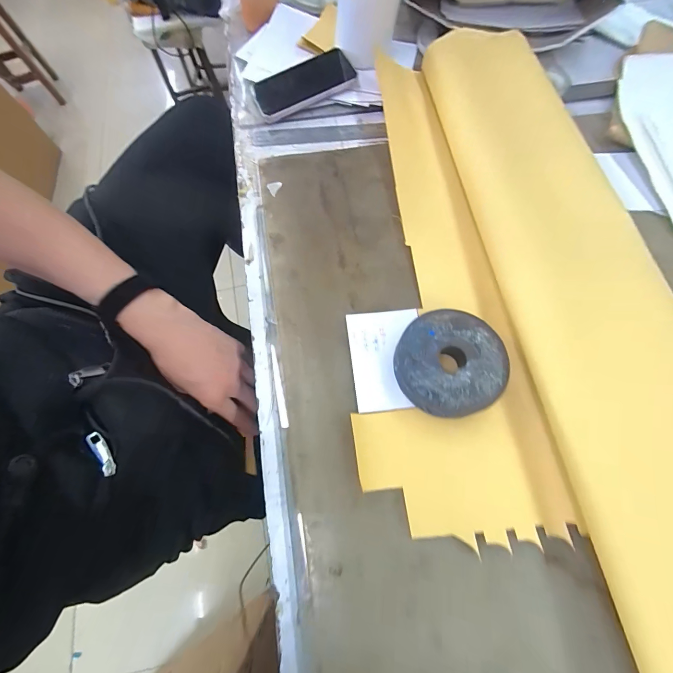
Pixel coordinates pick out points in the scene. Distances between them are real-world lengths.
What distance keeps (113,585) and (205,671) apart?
509mm

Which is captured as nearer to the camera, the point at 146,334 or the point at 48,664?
the point at 146,334

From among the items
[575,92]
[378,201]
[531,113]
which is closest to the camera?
[378,201]

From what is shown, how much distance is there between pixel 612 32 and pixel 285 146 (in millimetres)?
562

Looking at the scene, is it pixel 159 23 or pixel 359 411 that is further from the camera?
pixel 159 23

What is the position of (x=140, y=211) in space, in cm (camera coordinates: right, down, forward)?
(-35.0, -22.4, 56.7)

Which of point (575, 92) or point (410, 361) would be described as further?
point (575, 92)

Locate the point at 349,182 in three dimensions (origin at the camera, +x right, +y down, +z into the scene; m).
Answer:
(0.016, -0.199, 0.408)

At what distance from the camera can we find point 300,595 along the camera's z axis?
26.1 centimetres

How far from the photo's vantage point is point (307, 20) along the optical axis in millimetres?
528

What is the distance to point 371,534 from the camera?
266 mm

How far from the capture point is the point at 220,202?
1.865ft

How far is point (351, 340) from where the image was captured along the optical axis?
0.33m

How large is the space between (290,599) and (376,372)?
205 mm

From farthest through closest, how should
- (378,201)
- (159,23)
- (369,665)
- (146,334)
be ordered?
(159,23), (378,201), (146,334), (369,665)

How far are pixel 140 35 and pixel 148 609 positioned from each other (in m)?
1.96

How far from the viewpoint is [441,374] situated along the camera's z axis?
0.941ft

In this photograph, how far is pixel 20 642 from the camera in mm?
277

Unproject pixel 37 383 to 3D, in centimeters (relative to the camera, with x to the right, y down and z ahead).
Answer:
(-27.1, 4.2, 28.8)

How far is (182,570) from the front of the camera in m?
1.18

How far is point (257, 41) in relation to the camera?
20.21 inches

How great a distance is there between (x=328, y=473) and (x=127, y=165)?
0.59 m

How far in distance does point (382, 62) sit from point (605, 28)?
14.37 inches
